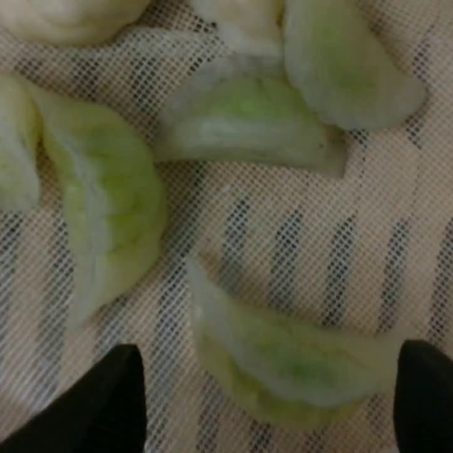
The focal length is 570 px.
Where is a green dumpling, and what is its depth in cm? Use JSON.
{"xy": [285, 372], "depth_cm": 14.2}
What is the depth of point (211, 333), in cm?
14.3
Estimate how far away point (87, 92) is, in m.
0.14
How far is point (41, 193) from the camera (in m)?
0.14
